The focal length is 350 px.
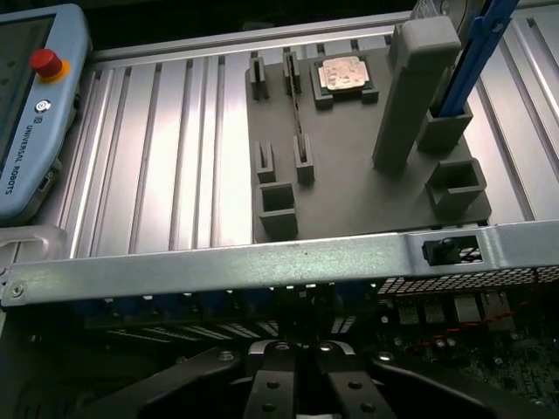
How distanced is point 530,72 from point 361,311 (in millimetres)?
365

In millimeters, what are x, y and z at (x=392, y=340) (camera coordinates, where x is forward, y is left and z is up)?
(249, -83, -93)

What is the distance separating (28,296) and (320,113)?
0.303 meters

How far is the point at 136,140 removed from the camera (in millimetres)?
381

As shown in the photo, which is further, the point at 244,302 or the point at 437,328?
the point at 437,328

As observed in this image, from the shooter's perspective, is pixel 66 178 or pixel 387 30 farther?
pixel 387 30

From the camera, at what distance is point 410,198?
12.35 inches

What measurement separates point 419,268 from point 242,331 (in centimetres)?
12.6

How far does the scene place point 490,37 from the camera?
233mm

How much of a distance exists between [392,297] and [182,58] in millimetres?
379

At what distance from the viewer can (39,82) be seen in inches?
13.92

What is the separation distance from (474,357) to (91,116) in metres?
0.441

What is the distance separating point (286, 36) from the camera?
432 millimetres

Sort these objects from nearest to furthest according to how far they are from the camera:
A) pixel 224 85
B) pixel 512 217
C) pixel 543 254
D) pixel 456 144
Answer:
pixel 543 254, pixel 512 217, pixel 456 144, pixel 224 85

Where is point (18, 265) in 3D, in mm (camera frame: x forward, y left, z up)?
(140, 107, -21)

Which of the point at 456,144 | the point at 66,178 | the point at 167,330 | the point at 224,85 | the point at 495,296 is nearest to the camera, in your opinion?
the point at 167,330

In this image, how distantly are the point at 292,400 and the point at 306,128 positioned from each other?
1.009 feet

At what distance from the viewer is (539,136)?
12.98 inches

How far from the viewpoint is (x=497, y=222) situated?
29.7 centimetres

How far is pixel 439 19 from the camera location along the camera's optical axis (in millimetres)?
209

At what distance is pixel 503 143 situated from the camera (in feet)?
1.086

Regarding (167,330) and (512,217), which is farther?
(512,217)

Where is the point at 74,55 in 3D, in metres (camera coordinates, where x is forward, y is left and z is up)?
(0.365, 0.219, 0.171)
